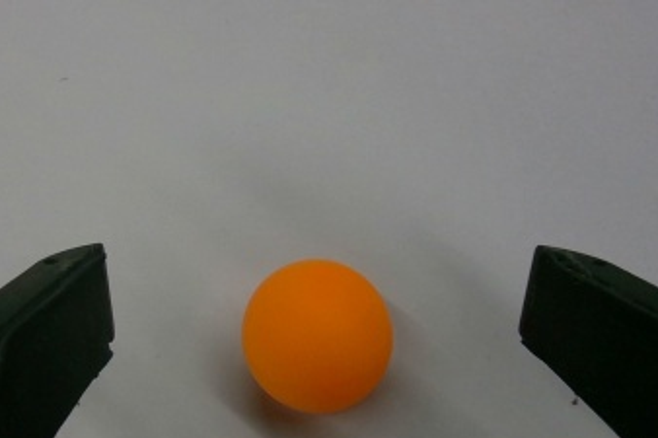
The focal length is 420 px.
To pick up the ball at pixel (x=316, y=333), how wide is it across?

Roughly 0.039 m

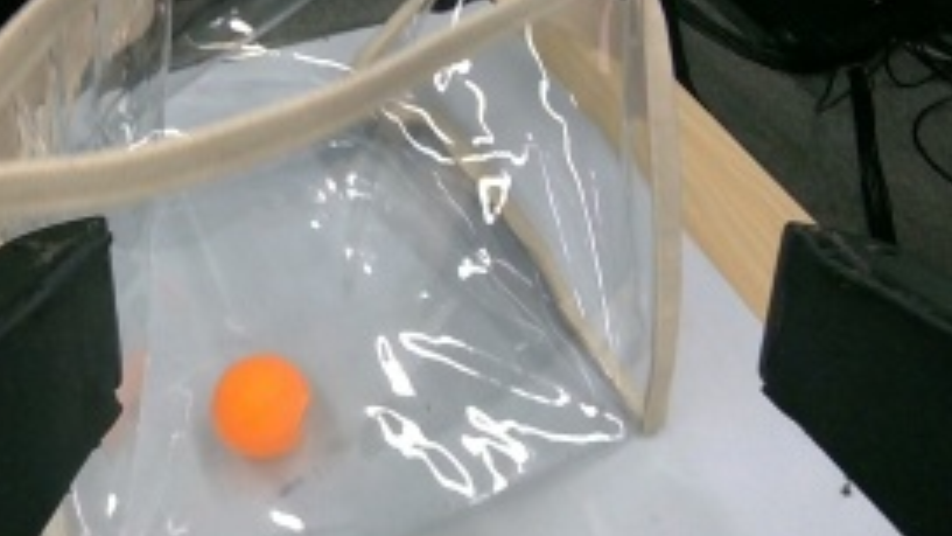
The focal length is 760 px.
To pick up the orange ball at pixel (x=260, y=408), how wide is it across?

Roughly 0.040 m

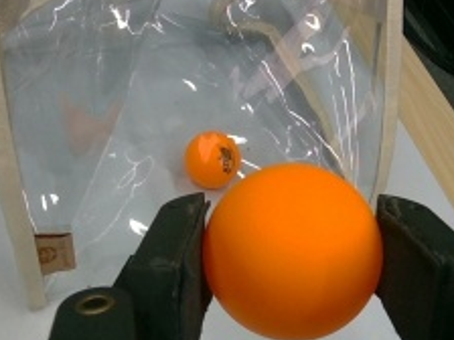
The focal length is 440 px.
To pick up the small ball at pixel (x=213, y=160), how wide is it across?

Roughly 0.038 m

